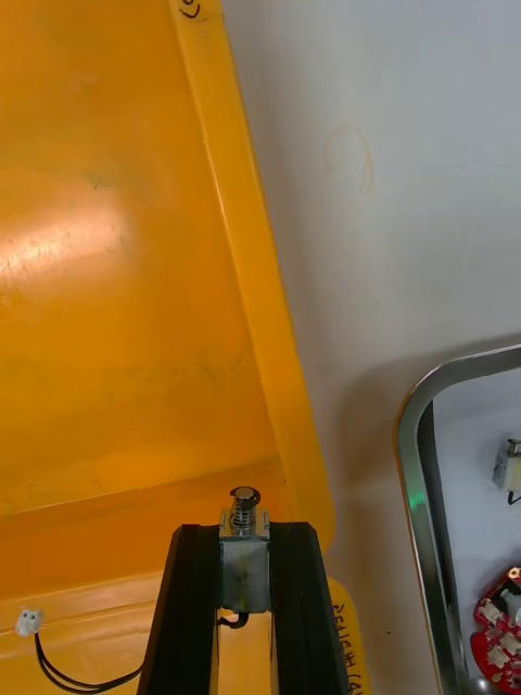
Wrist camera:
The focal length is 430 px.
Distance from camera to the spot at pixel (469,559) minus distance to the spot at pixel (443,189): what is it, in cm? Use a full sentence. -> The spot at pixel (469,559) is farther from the camera than the spot at pixel (443,189) by 4.3 centimeters.
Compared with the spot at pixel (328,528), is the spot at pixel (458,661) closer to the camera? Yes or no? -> no
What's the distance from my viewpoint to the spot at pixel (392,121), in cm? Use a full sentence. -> The scene depth at the spot at pixel (392,121) is 20.6 centimeters.
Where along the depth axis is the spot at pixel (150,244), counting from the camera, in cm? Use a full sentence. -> From the look of it, the spot at pixel (150,244) is 21.8 centimeters from the camera.
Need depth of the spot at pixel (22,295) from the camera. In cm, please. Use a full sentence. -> The range from the camera to the spot at pixel (22,295) is 22.3 centimeters.
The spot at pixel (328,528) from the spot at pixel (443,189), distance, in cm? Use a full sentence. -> The 3D distance between the spot at pixel (328,528) and the spot at pixel (443,189) comes to 17.1 centimeters.
